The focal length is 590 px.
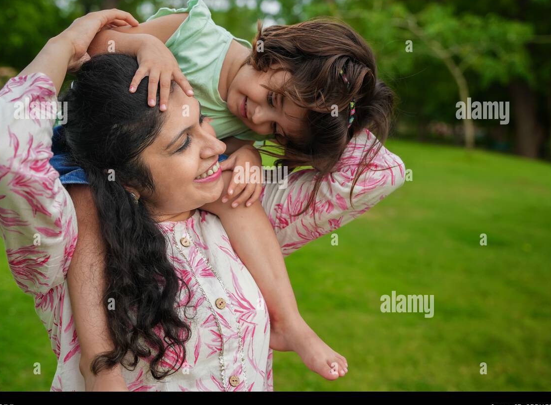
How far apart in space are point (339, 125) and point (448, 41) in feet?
46.4

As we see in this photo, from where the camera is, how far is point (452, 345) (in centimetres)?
544

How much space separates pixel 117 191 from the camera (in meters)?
1.55

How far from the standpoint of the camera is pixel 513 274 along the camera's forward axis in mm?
7352

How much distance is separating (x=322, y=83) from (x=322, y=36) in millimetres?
184

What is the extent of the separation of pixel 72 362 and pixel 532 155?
78.4 ft

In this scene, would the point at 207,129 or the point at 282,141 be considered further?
the point at 282,141

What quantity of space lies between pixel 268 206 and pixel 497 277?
596cm

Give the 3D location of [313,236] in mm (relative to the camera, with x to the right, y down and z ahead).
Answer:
(127, 116, 1990)

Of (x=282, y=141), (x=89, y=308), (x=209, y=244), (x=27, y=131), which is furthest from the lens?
(x=282, y=141)

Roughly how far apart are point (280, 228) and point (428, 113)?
28756mm

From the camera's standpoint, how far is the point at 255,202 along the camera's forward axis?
74.7 inches

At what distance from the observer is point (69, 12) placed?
65.5ft

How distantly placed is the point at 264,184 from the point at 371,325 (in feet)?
13.2

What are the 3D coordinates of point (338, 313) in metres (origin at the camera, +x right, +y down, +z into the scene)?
(0.64, 1.12, 5.97)

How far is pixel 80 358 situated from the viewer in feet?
4.98

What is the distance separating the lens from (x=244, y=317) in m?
1.64

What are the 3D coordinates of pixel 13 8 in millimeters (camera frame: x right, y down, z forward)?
(-6328, -4689, 13957)

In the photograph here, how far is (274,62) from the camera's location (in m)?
2.17

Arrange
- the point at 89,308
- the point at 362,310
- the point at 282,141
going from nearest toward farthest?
1. the point at 89,308
2. the point at 282,141
3. the point at 362,310

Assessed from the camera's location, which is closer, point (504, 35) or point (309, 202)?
point (309, 202)

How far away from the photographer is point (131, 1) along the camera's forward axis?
20352 mm

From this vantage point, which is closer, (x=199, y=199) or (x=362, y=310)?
(x=199, y=199)
